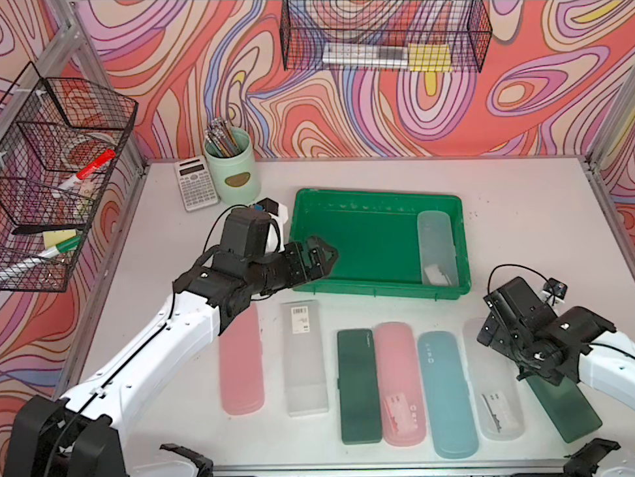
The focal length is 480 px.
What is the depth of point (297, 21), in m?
0.993
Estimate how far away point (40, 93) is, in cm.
82.3
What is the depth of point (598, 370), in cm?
54.3
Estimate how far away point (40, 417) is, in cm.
41.5
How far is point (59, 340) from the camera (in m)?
0.943
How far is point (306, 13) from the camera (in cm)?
98.1
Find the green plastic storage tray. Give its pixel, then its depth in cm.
(374, 234), 110.2 cm
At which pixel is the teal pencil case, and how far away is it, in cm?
(451, 419), 82.2 cm
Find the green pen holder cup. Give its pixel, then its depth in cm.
(228, 152), 106.7 cm
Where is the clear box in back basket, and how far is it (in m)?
(338, 55), 0.833 m
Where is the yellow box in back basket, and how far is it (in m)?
(438, 55), 0.929 m
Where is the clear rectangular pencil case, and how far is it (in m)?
(303, 338), 0.912 m
